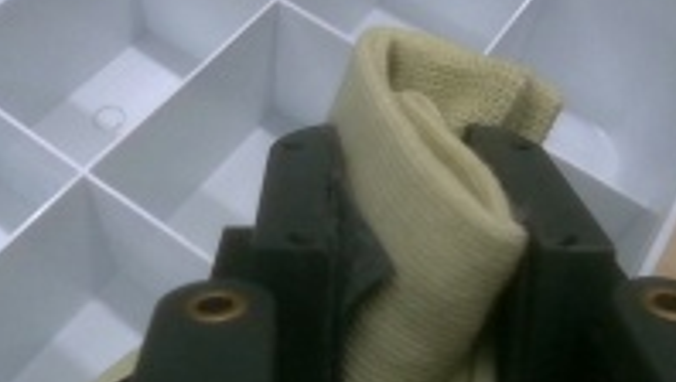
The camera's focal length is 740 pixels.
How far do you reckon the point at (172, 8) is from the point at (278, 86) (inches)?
1.9 in

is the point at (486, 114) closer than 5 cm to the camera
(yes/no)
no

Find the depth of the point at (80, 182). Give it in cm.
18.2 cm

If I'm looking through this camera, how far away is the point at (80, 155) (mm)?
250 mm

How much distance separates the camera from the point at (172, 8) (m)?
0.254 m

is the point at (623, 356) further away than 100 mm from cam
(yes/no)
no

